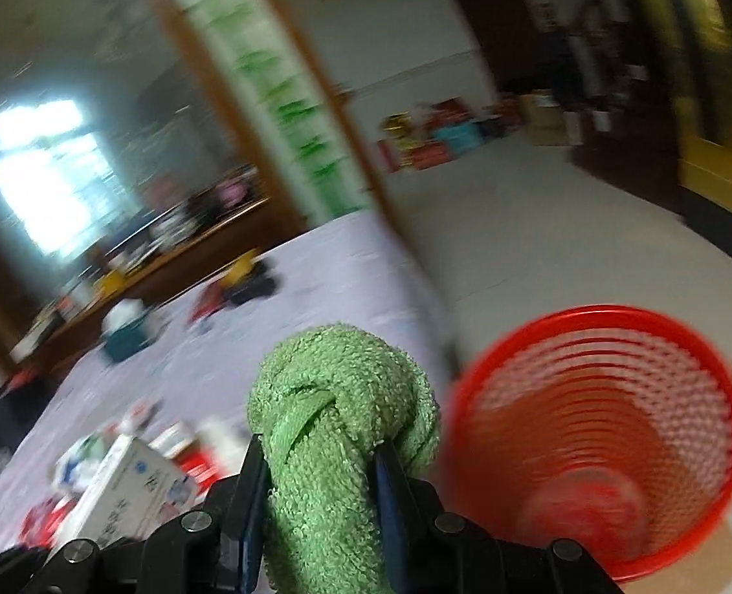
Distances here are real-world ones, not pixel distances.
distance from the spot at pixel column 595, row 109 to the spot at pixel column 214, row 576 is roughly 3371 mm
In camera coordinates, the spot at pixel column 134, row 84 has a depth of 1017 mm.
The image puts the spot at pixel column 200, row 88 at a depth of 918 mm.
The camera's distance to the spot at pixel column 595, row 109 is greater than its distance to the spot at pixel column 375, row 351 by 2325 mm.
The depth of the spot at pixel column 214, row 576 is 59 mm.
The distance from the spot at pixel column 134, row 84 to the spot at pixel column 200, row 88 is 347 mm.
